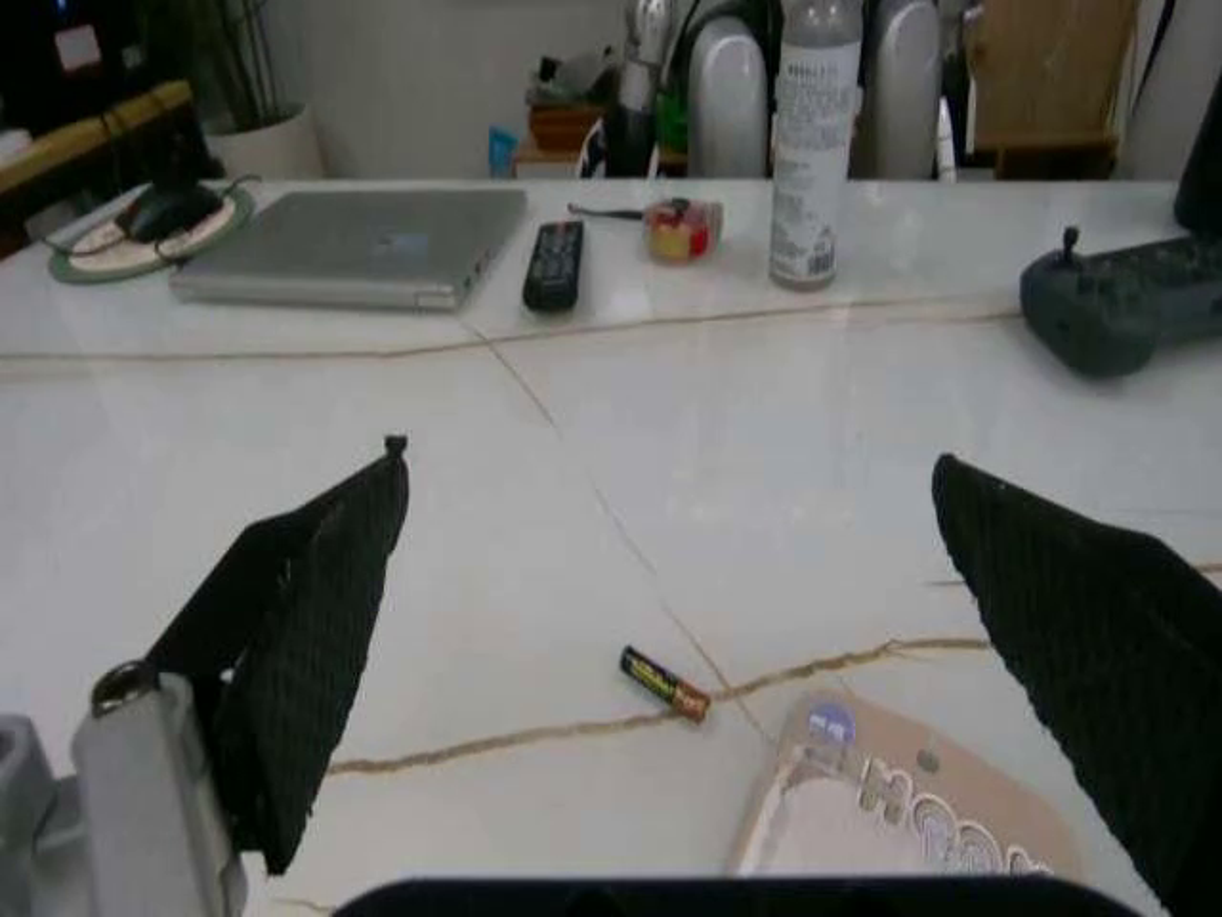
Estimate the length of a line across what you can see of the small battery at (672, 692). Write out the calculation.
Real size ≈ 4.2 cm
Edge pixels: (620, 658), (705, 713)
Apparent size = √((705 - 620)² + (713 - 658)²) = 101 px
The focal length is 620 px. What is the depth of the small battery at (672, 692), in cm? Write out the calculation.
Distance = focal length · real size / apparent size = 620 · 4.2 / 101 = 25.8 cm
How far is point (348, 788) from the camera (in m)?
0.266
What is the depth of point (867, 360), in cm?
43.2
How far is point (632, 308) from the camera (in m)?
0.510
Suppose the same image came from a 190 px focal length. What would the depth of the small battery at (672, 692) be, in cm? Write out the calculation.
Distance = focal length · real size / apparent size = 190 · 4.2 / 101 = 7.9 cm
